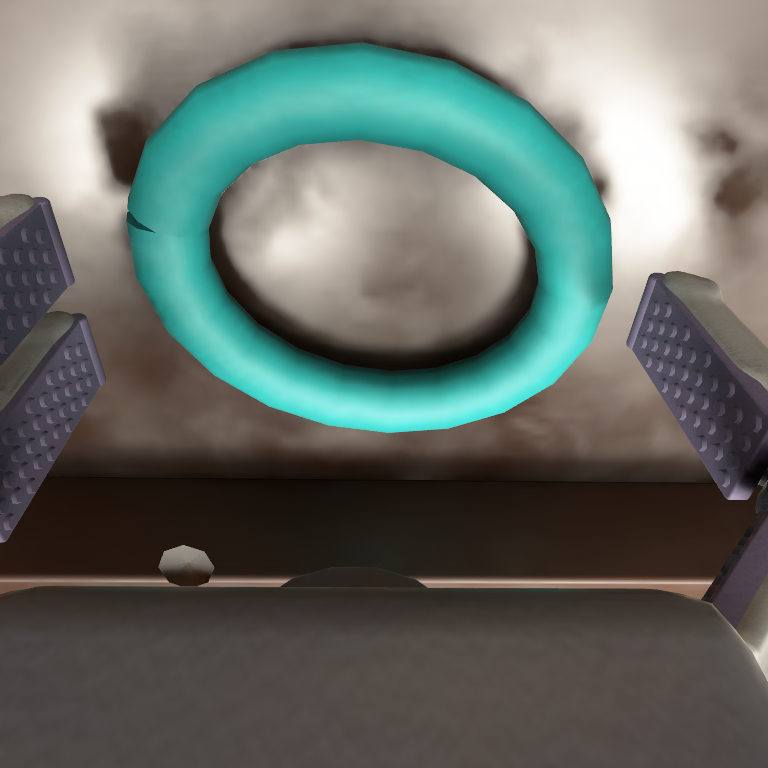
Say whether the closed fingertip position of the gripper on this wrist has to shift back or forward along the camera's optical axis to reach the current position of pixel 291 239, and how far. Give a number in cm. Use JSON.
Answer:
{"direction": "forward", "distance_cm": 1.9}

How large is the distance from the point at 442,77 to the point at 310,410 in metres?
0.087

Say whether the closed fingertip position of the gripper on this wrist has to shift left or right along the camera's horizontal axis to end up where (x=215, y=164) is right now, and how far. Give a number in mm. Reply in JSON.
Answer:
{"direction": "left", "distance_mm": 30}

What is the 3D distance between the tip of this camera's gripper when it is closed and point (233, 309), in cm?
3.9

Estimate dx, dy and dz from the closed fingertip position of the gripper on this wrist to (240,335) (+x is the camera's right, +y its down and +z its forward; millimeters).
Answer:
(-32, 6, 20)

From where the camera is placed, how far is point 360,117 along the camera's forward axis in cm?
11.7

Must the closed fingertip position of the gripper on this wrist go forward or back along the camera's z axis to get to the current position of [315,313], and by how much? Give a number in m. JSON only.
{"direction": "forward", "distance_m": 0.033}

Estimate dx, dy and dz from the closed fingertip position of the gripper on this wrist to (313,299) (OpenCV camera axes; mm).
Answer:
(-14, -5, 30)

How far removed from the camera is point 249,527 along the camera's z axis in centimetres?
18.7

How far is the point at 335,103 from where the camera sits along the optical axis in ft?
0.376

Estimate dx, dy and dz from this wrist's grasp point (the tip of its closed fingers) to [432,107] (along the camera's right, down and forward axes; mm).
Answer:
(14, -35, -16)

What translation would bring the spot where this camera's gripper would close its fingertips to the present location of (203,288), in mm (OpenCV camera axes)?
(-38, -5, 11)

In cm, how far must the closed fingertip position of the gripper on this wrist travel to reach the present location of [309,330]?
4.0

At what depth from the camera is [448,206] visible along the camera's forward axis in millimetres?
146

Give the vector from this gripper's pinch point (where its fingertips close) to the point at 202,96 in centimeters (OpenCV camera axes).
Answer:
(-3.1, -3.8, -1.4)

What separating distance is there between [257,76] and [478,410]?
3.77 inches

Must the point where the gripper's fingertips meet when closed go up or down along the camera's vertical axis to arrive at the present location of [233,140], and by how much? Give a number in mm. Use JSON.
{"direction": "up", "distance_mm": 30}

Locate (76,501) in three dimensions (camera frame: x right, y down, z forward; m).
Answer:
(-0.098, 0.038, 0.193)

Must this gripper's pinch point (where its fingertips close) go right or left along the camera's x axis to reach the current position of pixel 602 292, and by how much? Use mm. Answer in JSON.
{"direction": "right", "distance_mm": 56}

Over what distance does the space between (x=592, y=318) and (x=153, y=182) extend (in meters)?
0.104
